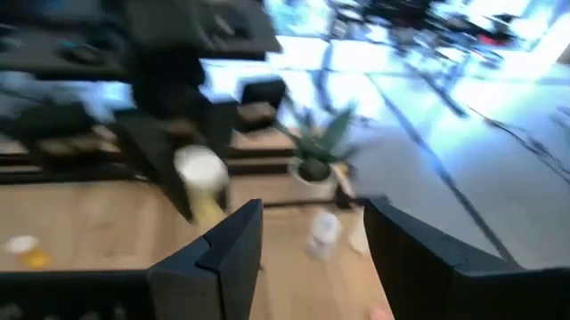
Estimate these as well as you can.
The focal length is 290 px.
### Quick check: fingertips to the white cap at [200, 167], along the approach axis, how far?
8.2 centimeters.

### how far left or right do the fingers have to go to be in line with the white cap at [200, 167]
7.0 centimeters left.

